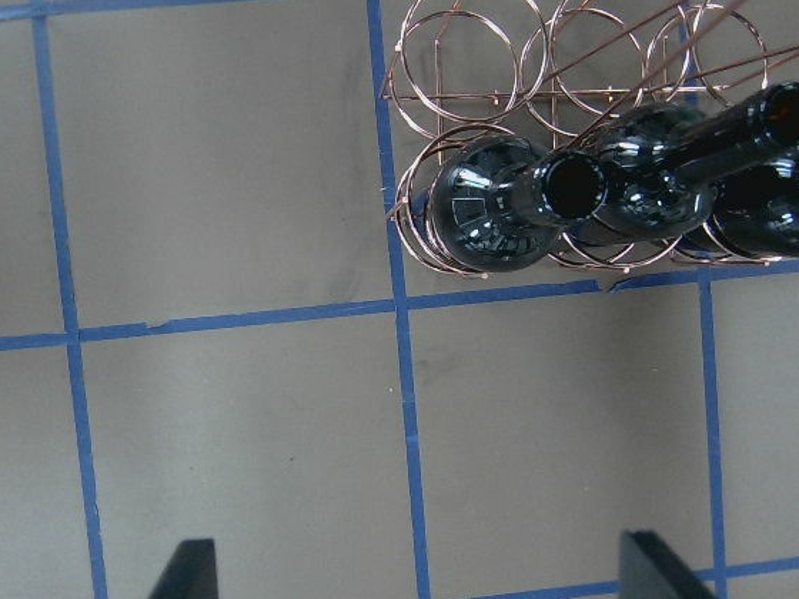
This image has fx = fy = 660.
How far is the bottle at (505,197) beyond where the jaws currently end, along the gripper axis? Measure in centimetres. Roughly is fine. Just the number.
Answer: 14
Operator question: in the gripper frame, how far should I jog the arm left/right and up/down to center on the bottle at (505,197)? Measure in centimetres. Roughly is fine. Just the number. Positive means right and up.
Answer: [5, 9]
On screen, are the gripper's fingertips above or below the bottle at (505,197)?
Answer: below
